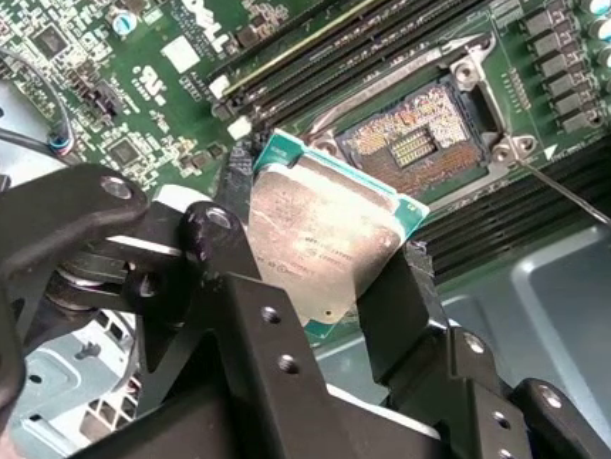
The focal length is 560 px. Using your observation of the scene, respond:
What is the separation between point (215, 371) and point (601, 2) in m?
0.23

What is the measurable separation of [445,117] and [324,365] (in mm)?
159

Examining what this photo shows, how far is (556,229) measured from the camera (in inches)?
12.00

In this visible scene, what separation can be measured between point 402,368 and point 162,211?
2.56 inches

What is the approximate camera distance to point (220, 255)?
105 millimetres

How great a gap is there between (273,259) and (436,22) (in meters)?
0.15

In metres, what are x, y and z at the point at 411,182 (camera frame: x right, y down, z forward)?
(0.053, -0.023, 0.285)

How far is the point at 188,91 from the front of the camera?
0.856 ft

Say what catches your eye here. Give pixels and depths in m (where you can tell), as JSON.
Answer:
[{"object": "cpu", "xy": [324, 239], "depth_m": 0.147}, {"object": "thin wire lever", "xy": [596, 213]}]

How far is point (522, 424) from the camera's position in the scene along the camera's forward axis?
0.10 m

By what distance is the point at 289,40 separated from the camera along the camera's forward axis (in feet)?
0.81

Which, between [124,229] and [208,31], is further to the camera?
[208,31]

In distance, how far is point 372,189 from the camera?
14.3 centimetres

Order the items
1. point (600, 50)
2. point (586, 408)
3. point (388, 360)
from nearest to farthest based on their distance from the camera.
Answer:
point (388, 360) < point (586, 408) < point (600, 50)

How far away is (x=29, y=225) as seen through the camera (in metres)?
0.09

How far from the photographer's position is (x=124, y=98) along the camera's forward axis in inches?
10.30

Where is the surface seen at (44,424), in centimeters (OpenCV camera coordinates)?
(-12.8, 9.5, 26.4)

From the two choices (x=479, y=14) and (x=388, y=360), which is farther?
(x=479, y=14)
